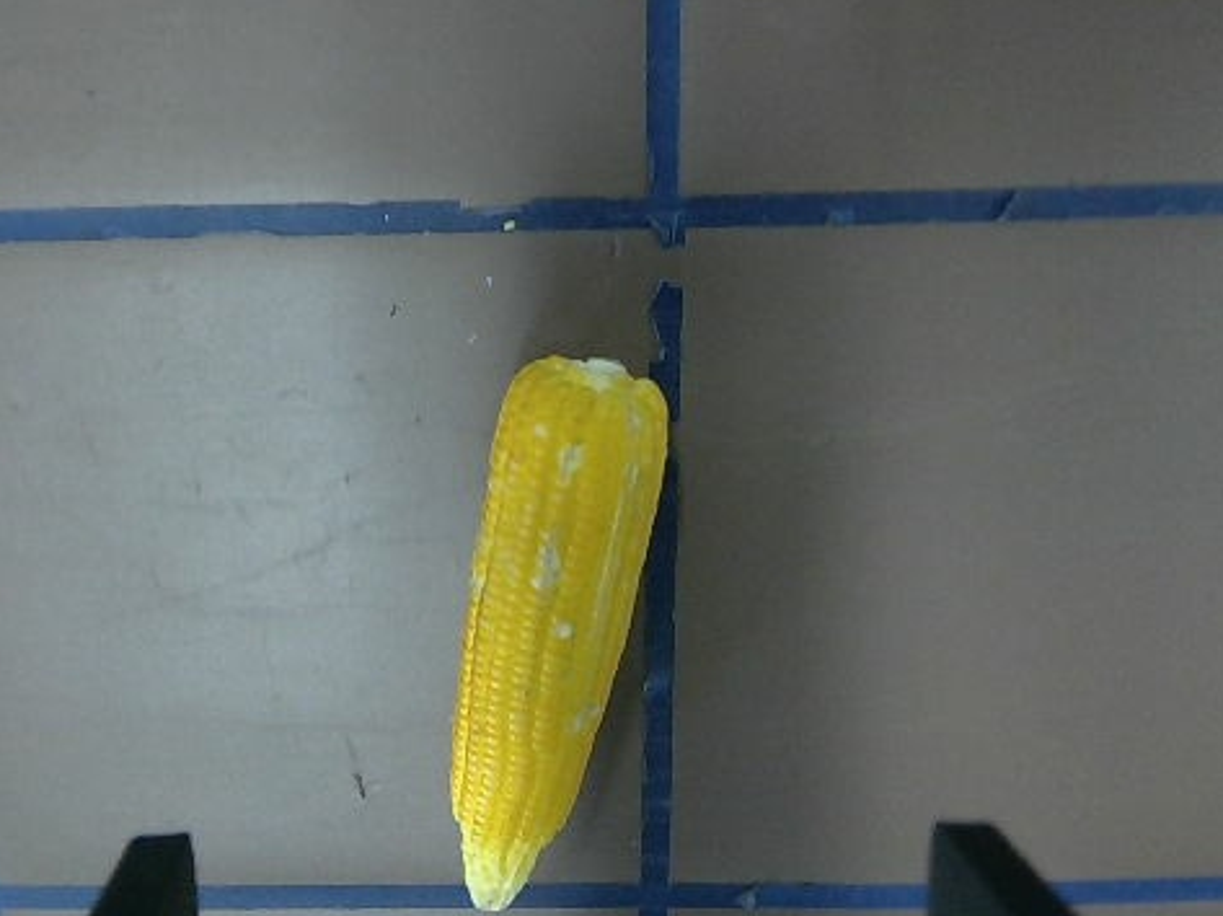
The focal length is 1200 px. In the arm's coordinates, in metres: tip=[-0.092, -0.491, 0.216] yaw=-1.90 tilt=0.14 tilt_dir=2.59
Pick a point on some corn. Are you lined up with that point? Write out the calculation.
Corn: at (575, 472)
Spot straight below the gripper: (523, 469)
Gap right in the image ≈ 0.014 m
Gap up in the image ≈ 0.000 m
Image right, in the arm's axes = (cos(yaw), sin(yaw)) = (cos(-1.90), sin(-1.90)) = (-0.323, -0.946)
Image up, in the arm's axes = (-sin(yaw), cos(yaw)) = (0.946, -0.323)
Move = gap right · image right + gap up · image up = 0.014 · (-0.323, -0.946) + 0.000 · (0.946, -0.323) = (-0.005, -0.013) m
New position = tip + move = (-0.092, -0.491) + (-0.005, -0.013) = (-0.097, -0.504) m
Distance to move = √((-0.005)² + (-0.013)²) = 0.014 m
Lined up (within 0.02 m)? 0.014 < 0.02, so yes
